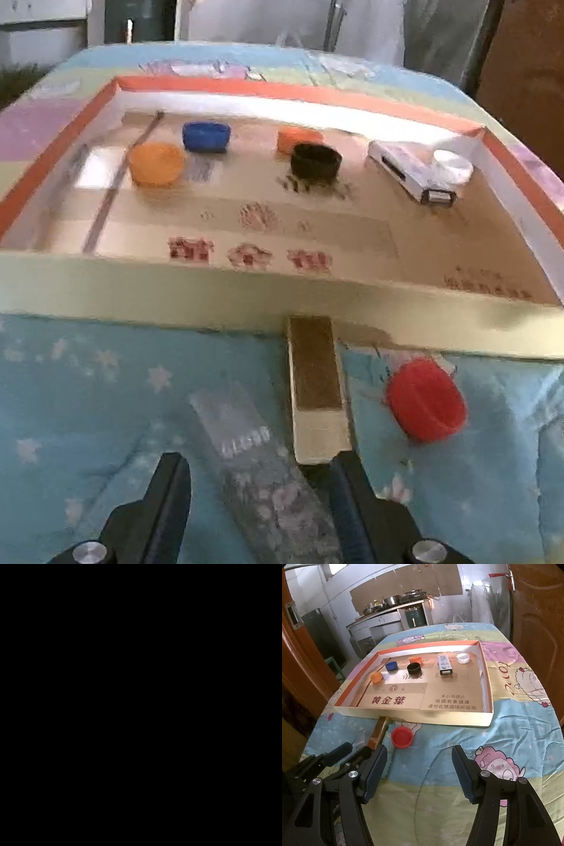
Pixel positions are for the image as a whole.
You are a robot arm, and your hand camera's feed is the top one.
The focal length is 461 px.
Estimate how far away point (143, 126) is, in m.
0.296
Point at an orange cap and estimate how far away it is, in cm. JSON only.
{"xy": [156, 164], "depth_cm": 23.0}
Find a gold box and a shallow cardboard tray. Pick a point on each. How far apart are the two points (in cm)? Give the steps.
Gold box: at (317, 392), depth ≈ 14.5 cm
Shallow cardboard tray: at (194, 302), depth ≈ 16.5 cm
Difference across the image ≈ 5.2 cm
Depth difference = 16.5 − 14.5 = 2.0 cm
Distance = √(difference across the image² + depth difference²) = √(5.2² + 2.0²) = 5.6 cm
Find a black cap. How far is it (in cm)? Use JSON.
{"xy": [315, 162], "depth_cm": 24.6}
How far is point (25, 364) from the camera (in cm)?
15.5
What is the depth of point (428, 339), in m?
0.178
